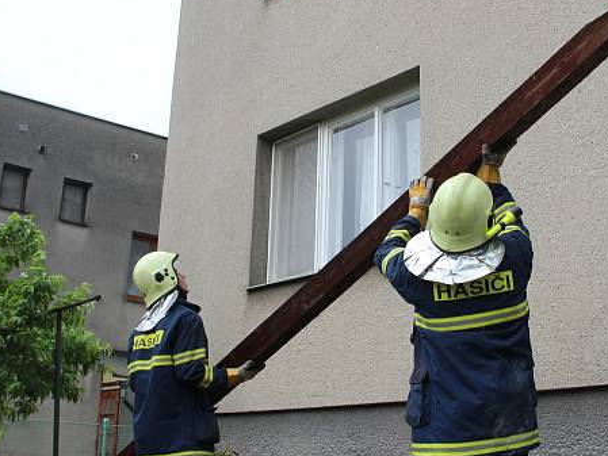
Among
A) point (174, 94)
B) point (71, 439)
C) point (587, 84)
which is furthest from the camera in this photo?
point (71, 439)

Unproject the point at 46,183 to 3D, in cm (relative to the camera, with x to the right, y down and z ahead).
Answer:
(-566, -99, 2037)

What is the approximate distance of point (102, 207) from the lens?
2100 centimetres

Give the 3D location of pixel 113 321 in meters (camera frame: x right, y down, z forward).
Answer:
(-4.18, 2.05, 20.26)

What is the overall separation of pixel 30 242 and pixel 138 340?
5712 millimetres

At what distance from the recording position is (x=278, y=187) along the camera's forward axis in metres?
8.05

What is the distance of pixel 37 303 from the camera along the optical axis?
922cm

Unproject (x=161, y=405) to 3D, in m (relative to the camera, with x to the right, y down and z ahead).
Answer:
(-0.70, 0.88, 4.57)

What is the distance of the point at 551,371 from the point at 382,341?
4.64ft

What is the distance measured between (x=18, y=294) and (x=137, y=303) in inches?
459

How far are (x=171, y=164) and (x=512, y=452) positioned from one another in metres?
6.19

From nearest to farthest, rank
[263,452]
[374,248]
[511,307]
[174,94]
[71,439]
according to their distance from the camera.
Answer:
[511,307] → [374,248] → [263,452] → [174,94] → [71,439]

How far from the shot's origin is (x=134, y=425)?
4746mm

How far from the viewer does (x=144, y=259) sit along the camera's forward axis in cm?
509

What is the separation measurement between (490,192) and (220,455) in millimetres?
4070

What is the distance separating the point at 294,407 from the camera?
6.78 meters

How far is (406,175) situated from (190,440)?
3.22 m

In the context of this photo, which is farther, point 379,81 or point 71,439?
point 71,439

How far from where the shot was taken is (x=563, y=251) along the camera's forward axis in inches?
208

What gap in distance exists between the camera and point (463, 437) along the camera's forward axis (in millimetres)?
3431

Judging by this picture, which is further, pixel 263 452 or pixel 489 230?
pixel 263 452

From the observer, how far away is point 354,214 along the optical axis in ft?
24.4

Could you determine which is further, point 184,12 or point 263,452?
point 184,12
